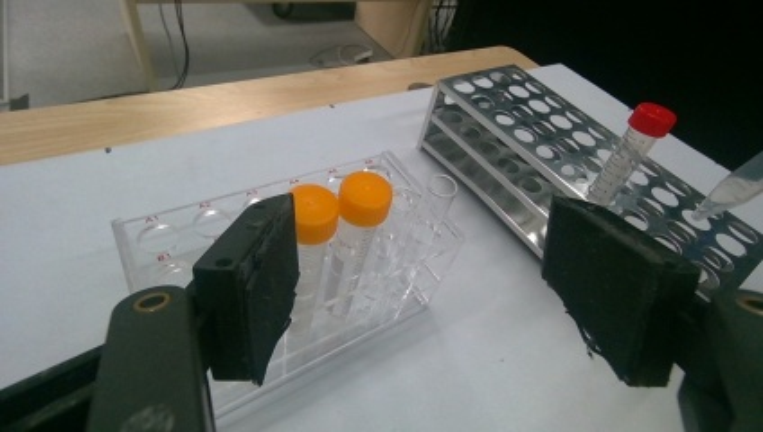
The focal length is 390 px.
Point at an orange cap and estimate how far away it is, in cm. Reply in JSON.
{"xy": [315, 204], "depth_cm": 14.0}
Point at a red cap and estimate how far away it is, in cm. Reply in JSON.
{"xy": [652, 119], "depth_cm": 21.4}
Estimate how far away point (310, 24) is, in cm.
216.5
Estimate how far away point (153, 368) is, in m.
0.050
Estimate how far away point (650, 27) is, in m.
0.904
